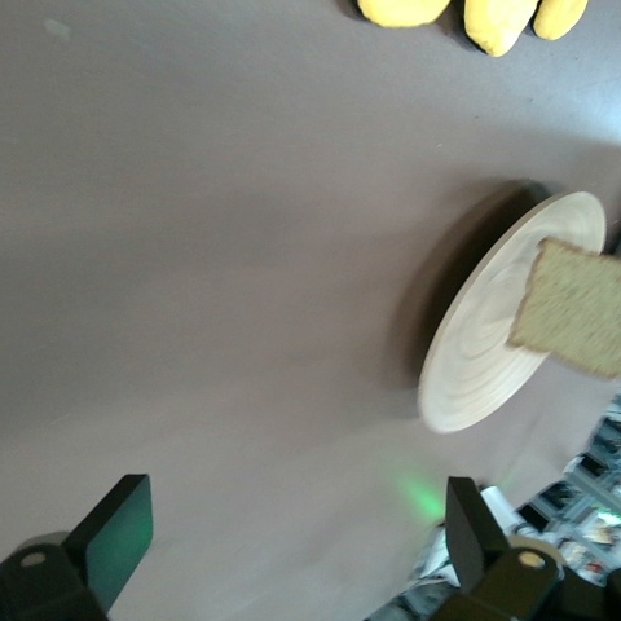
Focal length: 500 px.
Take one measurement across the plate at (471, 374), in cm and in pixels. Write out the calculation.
Physical span ≈ 29.0 cm
Opposite edges: (441, 433), (574, 193)
Apparent span = √((574 - 441)² + (433 - 193)²) = 274 px
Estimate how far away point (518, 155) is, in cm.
46.0
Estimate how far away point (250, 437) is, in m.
0.41
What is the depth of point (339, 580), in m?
0.72
